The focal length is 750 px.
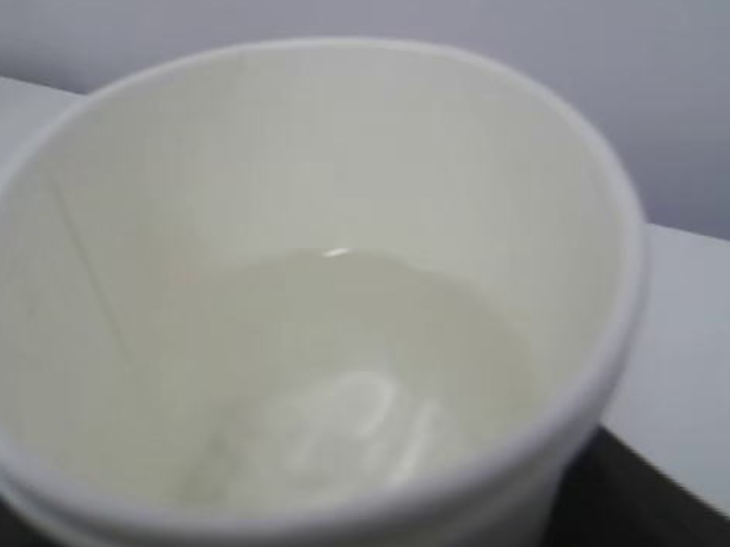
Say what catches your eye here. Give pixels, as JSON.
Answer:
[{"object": "cup", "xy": [290, 315]}]

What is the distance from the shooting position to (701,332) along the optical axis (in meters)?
0.225

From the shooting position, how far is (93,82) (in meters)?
0.389

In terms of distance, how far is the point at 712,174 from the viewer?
0.905 feet

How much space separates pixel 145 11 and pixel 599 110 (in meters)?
0.209

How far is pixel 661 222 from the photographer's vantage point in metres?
0.293

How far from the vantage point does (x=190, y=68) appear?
10.4 centimetres

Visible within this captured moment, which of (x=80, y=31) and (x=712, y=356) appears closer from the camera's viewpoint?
(x=712, y=356)

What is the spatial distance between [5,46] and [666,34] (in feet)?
1.083

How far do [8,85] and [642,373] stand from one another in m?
0.332

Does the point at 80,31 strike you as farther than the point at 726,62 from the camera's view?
Yes

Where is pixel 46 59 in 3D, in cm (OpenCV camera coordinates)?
(-16.8, -11.3, 39.5)

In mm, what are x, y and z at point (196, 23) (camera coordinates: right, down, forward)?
(-76, -113, 340)

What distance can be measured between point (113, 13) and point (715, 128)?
267 mm

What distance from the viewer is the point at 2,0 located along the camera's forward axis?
1.259 feet

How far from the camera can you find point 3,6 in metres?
0.385

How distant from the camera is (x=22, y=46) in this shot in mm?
397
